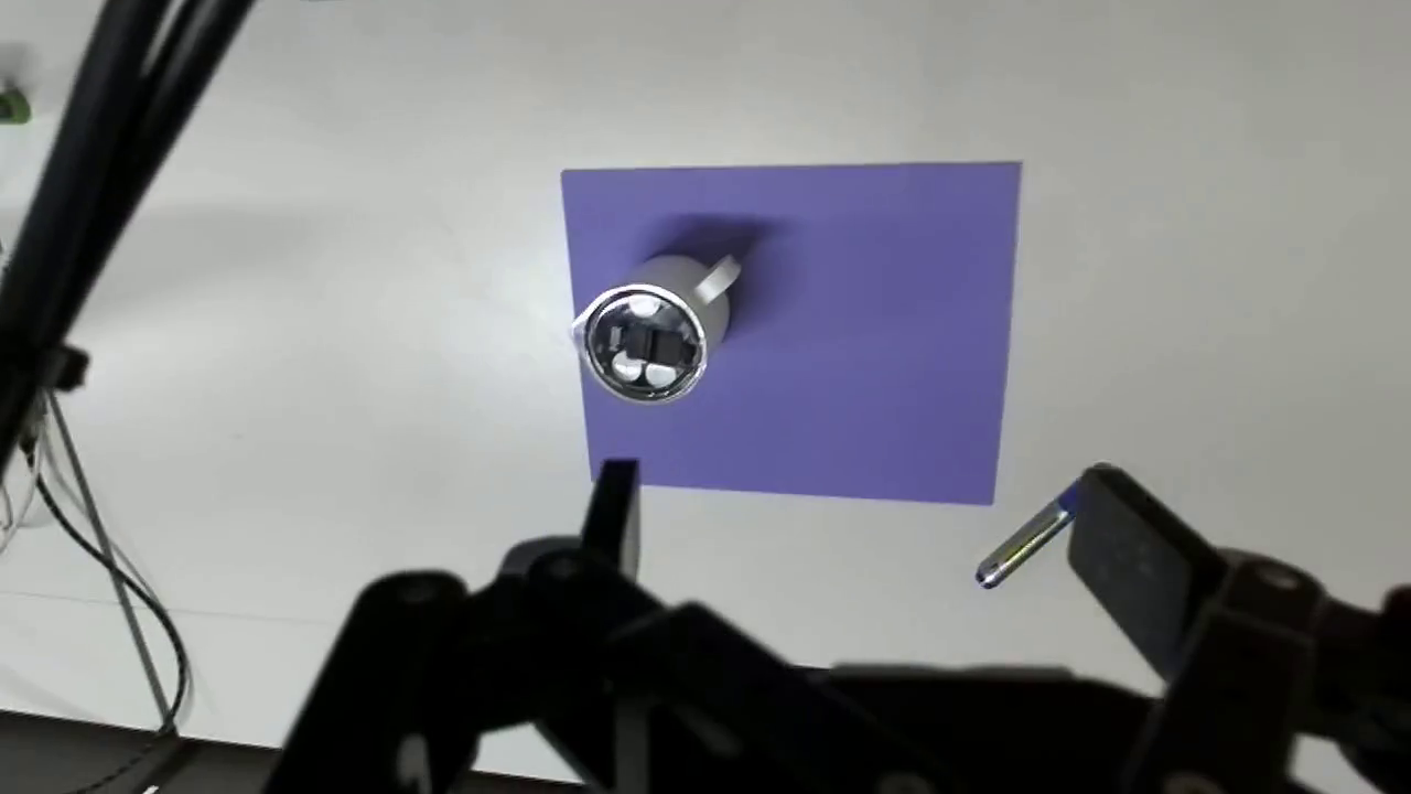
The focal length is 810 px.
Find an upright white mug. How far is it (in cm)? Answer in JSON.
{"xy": [659, 332], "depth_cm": 53.7}
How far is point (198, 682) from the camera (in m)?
0.872
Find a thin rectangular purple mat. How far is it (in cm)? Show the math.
Position in the image: (850, 352)
Edges: (791, 166), (795, 493)
Span in the image = sqrt((795 - 791)^2 + (493 - 166)^2) = 327 px
Actual span ≈ 25.7 cm
Distance from the camera = focal length * actual span / span in the image = 810 * 25.7 / 327 = 63.7 cm
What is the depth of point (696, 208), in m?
0.594
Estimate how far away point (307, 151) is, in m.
0.631
